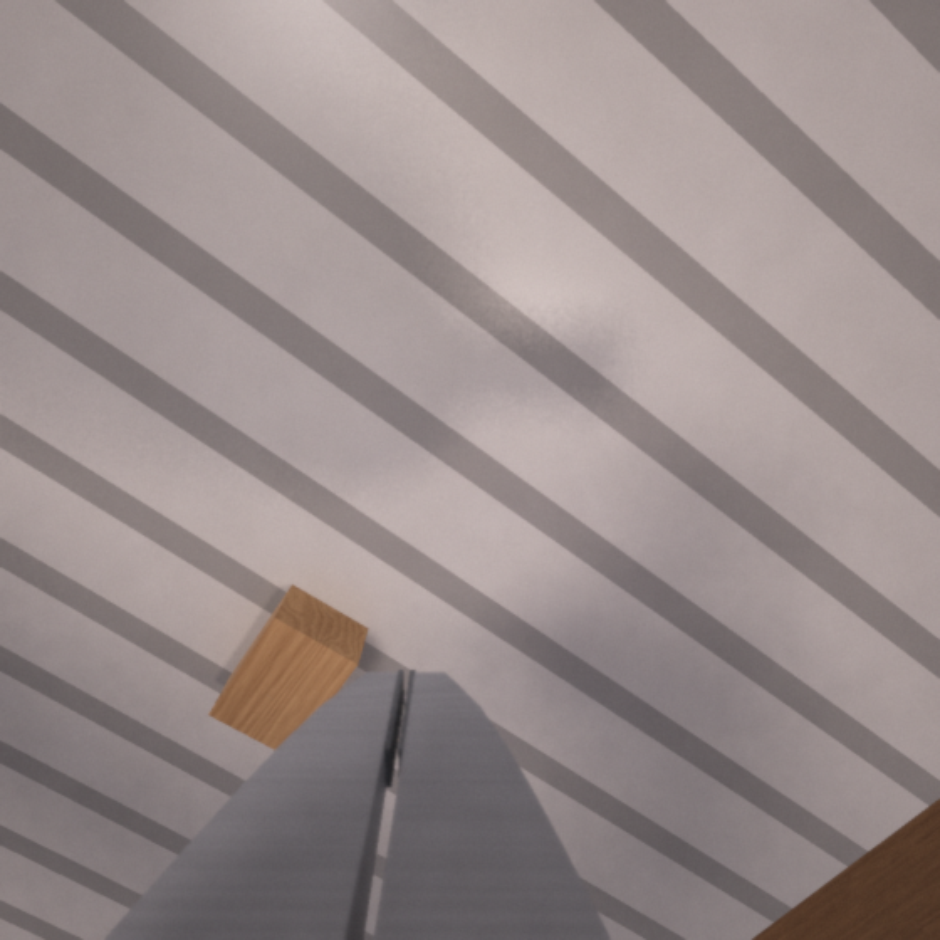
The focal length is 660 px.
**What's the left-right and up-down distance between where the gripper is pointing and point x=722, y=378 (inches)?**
Adjust 3.9 inches right and 1.2 inches up.

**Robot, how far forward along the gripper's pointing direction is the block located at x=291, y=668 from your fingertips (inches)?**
4.8 inches from the fingertips.

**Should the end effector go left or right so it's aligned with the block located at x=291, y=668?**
Should be left.

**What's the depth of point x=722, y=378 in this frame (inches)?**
Roughly 9.1 inches from the viewpoint.

